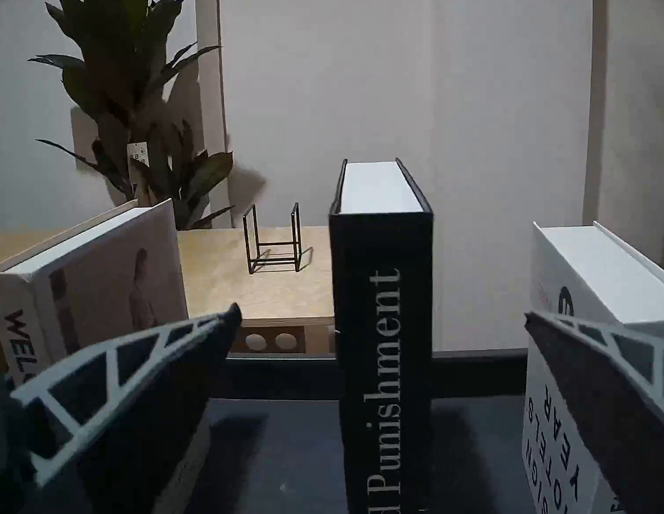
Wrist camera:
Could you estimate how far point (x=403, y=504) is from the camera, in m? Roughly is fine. 0.21 meters
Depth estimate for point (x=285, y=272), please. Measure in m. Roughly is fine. 1.05 meters
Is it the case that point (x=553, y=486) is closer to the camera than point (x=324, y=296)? yes
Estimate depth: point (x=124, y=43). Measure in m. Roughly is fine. 1.17 meters
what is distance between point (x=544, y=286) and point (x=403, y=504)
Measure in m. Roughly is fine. 0.16 meters
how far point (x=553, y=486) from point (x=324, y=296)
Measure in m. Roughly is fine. 0.67 meters
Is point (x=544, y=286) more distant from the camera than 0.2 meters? yes
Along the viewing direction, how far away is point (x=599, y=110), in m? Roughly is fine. 1.44 meters
